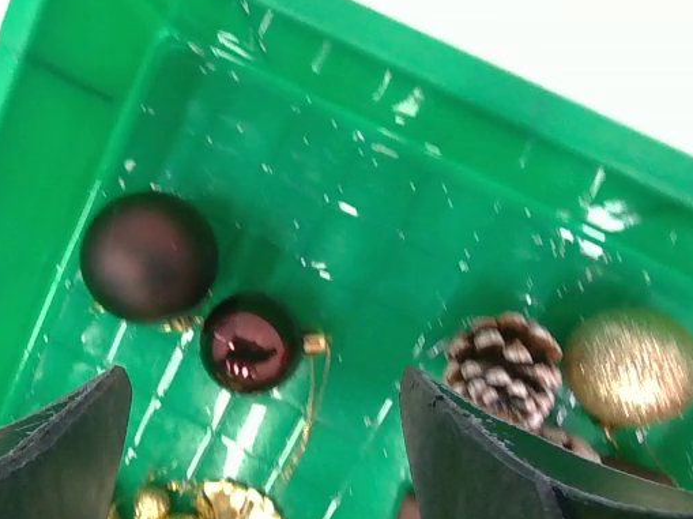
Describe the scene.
A shiny green plastic bin holds Christmas-style decorations, including dark and gold baubles and a pine cone with pale tips. Two dark gripper fingers reach in from the bottom of the view. A plain white area is visible beyond the bin's edge.
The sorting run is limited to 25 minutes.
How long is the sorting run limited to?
25 minutes
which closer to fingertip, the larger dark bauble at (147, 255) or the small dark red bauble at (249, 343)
The small dark red bauble
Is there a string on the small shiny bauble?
Yes, a gold string.
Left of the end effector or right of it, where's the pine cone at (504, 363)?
Right
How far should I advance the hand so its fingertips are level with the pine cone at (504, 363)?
15 mm
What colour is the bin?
Green
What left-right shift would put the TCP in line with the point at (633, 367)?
Right: 110 mm
